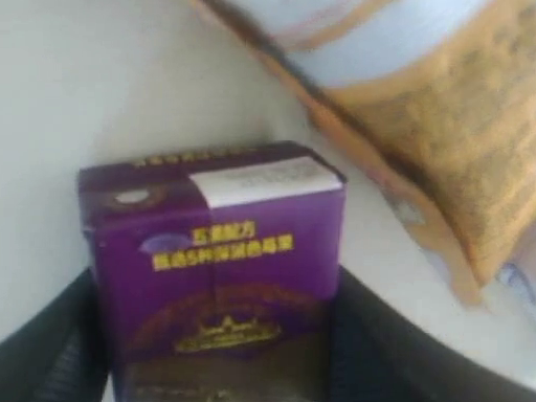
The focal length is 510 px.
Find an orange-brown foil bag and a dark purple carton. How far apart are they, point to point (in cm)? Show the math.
Orange-brown foil bag: pixel (443, 117), depth ≈ 8.2 cm
Dark purple carton: pixel (214, 285), depth ≈ 9.7 cm
Difference in the image plane ≈ 4.6 cm
Depth difference = 9.7 - 8.2 = 1.5 cm
Straight-line distance = √(difference in the image plane² + depth difference²) = √(4.6² + 1.5²) = 4.8 cm
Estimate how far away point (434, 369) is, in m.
0.083
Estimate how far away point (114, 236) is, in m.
0.088
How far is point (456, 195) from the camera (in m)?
0.096
